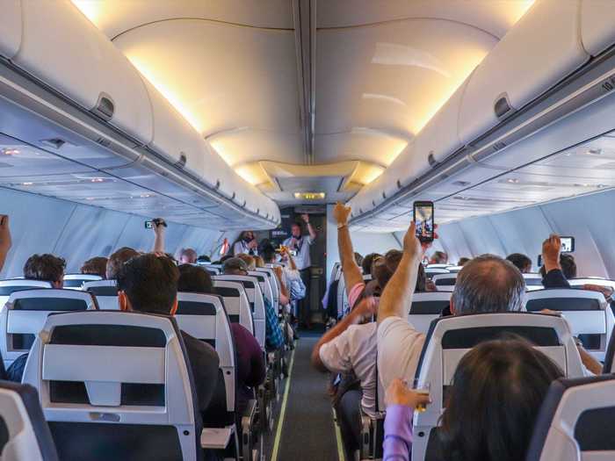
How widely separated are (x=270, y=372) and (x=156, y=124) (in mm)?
2997

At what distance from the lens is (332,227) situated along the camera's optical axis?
16469 mm

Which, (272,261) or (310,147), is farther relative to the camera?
(272,261)

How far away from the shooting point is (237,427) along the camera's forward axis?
385 cm

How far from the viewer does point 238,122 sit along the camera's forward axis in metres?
8.25

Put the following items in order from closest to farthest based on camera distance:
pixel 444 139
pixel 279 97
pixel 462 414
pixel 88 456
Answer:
pixel 462 414 < pixel 88 456 < pixel 444 139 < pixel 279 97

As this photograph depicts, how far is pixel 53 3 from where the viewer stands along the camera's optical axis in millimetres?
2916

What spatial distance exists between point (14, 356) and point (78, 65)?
2.15 m

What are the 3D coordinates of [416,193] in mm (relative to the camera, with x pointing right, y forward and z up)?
(1580, 7824, 537)

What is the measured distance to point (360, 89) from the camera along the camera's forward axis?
21.3 feet

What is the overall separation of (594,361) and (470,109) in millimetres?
2313

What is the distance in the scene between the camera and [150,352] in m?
2.20

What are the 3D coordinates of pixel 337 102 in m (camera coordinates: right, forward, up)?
(0.39, 7.00, 1.67)

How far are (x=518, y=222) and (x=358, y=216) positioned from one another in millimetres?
4700

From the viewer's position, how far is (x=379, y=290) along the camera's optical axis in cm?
372

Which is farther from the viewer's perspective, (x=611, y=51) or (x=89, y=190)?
(x=89, y=190)

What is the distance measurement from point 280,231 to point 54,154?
14445mm

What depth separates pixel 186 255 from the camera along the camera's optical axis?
10562 millimetres

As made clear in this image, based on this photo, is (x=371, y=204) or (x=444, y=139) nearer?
(x=444, y=139)

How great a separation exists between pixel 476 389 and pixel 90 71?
3.12 metres

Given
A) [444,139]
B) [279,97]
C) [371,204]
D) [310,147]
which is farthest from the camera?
[371,204]

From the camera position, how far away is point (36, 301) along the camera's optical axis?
3904 millimetres

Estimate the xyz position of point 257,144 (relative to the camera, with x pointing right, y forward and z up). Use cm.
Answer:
(-91, 981, 157)
